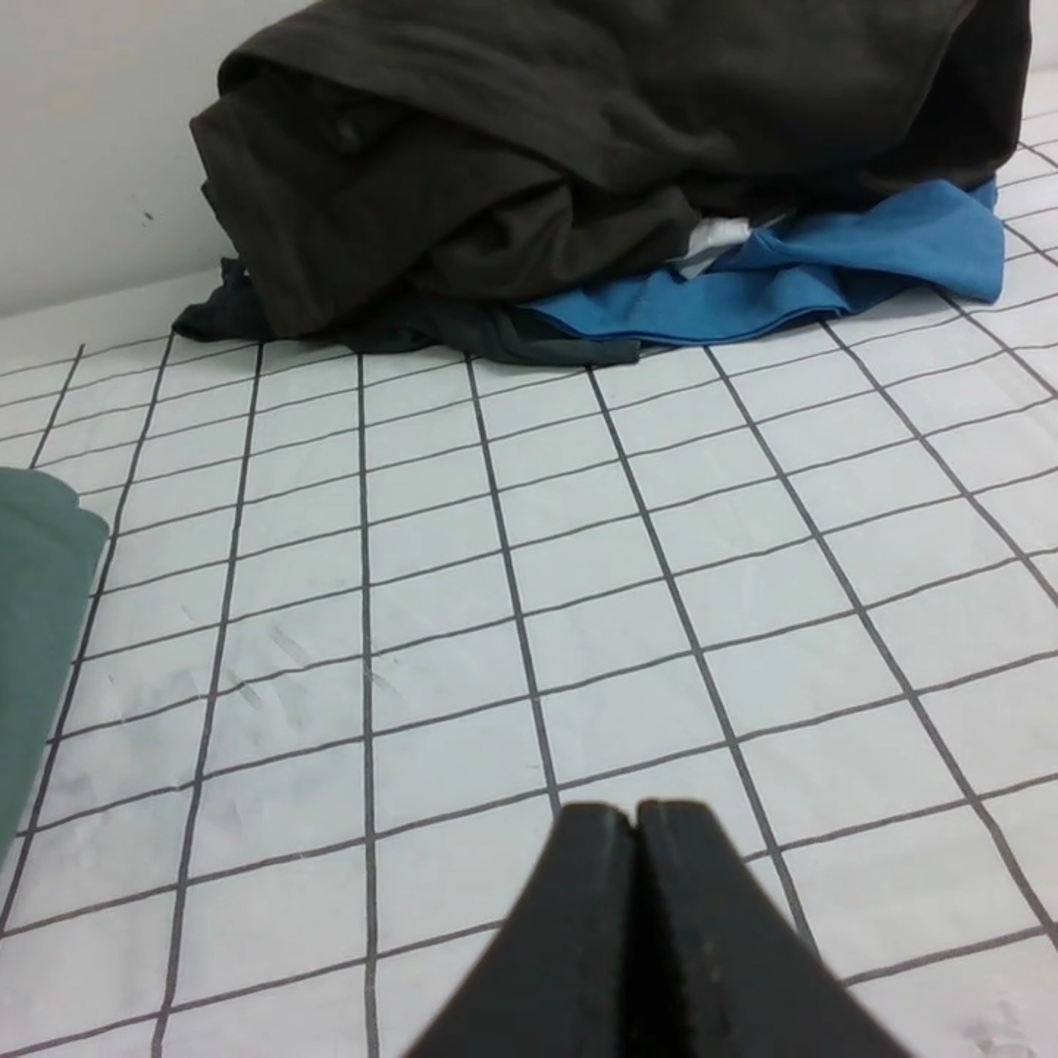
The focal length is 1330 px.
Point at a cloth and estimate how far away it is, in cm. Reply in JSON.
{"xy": [820, 266], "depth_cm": 53.5}
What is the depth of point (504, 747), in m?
0.36
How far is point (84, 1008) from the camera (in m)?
0.31
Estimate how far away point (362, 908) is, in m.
0.32
